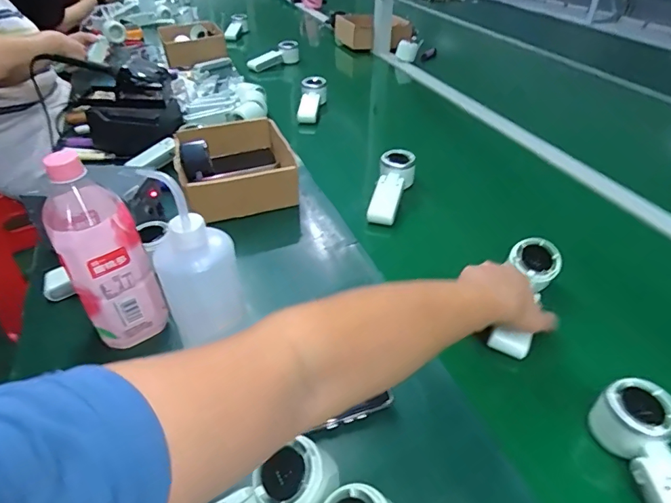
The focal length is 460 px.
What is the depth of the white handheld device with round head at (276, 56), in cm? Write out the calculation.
Opposite edges: (246, 63), (299, 50)
Actual size ~ 15.6 cm
Apparent size = sqrt((299 - 246)**2 + (63 - 50)**2) = 55 px
Depth = focal length * actual size / apparent size = 460 * 15.6 / 55 = 130.5 cm
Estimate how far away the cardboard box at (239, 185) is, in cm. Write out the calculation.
Opposite edges: (178, 179), (296, 158)
Actual size ~ 20.3 cm
Apparent size = sqrt((296 - 178)**2 + (179 - 158)**2) = 120 px
Depth = focal length * actual size / apparent size = 460 * 20.3 / 120 = 77.8 cm
